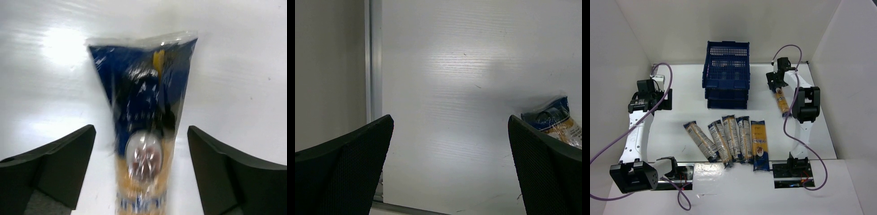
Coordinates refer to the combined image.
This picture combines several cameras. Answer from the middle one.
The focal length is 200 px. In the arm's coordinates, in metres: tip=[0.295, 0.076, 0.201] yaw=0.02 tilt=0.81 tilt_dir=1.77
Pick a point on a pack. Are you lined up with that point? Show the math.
Pack: at (551, 116)
Where the gripper would land if lowered vertically: (474, 95)
Error right in the image: about 0.116 m
Error up in the image: about -0.024 m
Image right, in the arm's axes = (cos(yaw), sin(yaw)) = (cos(0.02), sin(0.02)) = (1.000, 0.020)
Image up, in the arm's axes = (-sin(yaw), cos(yaw)) = (-0.020, 1.000)
Move = error right * image right + error up * image up = 0.116 * (1.000, 0.020) + (-0.024) * (-0.020, 1.000) = (0.116, -0.022) m
Goal = tip + move = (0.295, 0.076) + (0.116, -0.022) = (0.411, 0.054) m
Length of the move = sqrt(0.116^2 + (-0.022)^2) = 0.118 m
Lined up (within 0.02 m)? 0.118 >= 0.02, so no
